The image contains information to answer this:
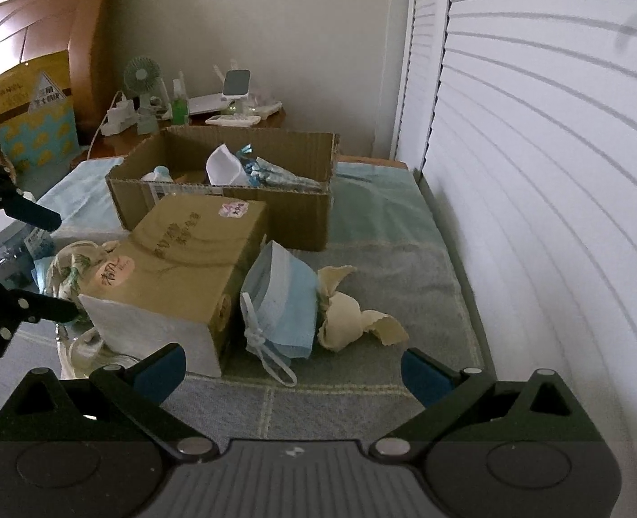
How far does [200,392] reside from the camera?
19.4cm

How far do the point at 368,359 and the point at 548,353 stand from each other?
4.83 inches

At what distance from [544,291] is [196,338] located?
217 mm

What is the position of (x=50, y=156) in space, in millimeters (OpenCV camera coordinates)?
(-724, -295, 671)

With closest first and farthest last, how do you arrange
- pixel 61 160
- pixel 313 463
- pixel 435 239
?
pixel 313 463
pixel 435 239
pixel 61 160

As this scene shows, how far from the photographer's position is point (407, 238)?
329mm

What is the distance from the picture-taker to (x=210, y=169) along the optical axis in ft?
0.958

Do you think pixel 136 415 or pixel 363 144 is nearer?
pixel 136 415

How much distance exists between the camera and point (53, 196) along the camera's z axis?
390mm

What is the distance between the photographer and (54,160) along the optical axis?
67.9 centimetres

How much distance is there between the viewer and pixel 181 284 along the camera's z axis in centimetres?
18.6

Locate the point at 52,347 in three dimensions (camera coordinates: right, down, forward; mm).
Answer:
(-214, 70, 202)

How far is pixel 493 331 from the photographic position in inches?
9.55

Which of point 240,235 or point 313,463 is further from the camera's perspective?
point 240,235

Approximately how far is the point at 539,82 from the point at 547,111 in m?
0.026

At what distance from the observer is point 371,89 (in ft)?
2.882

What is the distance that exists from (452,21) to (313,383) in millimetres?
452

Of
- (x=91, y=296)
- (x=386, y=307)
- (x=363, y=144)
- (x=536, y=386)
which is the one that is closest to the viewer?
(x=536, y=386)

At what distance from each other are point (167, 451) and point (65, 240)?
1.232 ft

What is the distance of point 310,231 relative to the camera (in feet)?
0.965

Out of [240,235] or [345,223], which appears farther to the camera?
[345,223]

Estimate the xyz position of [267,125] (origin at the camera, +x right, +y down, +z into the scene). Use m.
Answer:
(-0.123, -0.335, 0.788)

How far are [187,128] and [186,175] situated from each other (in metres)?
0.062
